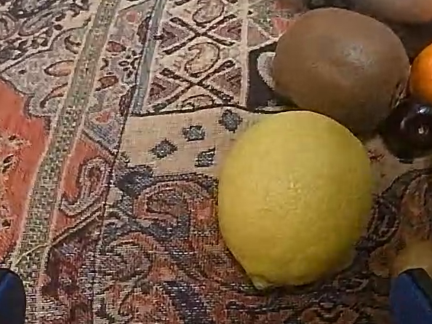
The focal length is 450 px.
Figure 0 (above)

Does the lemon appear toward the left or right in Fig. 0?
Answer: Right.
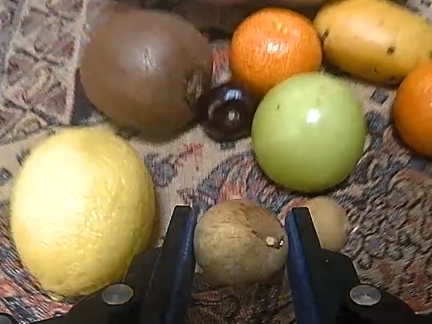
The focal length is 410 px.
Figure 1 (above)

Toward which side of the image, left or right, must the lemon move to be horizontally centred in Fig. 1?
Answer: Right.
